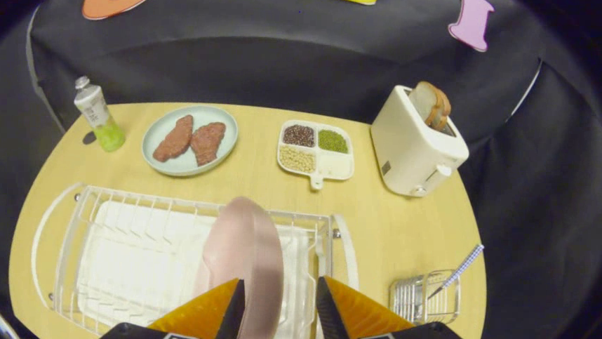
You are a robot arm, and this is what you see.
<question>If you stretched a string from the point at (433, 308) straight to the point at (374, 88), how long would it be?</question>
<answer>64.9 centimeters.</answer>
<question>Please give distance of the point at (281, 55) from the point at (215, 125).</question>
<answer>26.4 centimeters.</answer>
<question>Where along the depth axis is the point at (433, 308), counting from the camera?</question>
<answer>30.1 centimeters.</answer>
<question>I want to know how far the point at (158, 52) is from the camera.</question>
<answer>43.4 centimeters.</answer>
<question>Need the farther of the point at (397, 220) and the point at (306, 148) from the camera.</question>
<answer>The point at (306, 148).</answer>
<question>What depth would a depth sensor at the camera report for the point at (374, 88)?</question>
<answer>59.9 centimeters.</answer>
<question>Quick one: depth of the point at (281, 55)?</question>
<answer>50.9 centimeters.</answer>
